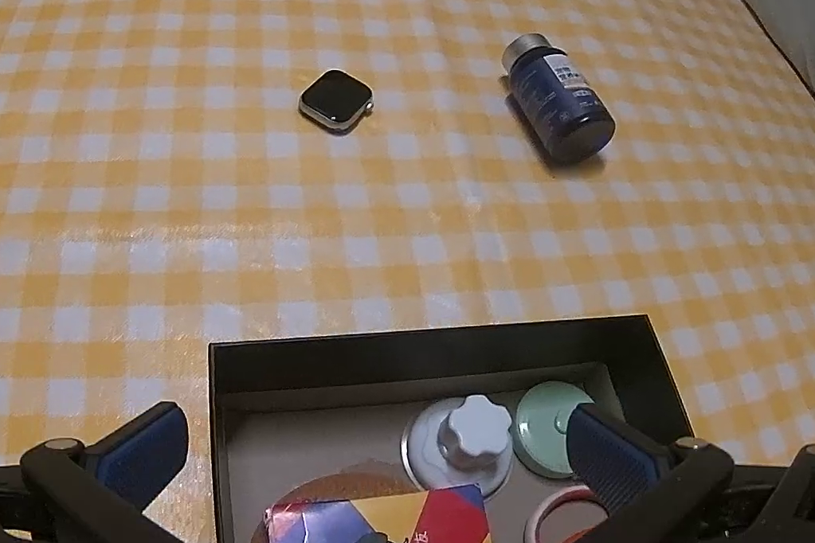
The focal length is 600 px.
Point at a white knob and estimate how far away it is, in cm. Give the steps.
Location: (473, 431)
Opposite edges: (446, 458), (505, 408)
Size in pixels = sqrt((505 - 446)^2 + (458 - 408)^2) = 77 px
Physical size ≈ 3.3 cm
Distance = focal length * physical size / size in pixels = 600 * 3.3 / 77 = 25.7 cm
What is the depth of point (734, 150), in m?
0.45
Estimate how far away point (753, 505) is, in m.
0.08
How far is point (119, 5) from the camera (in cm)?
38.9
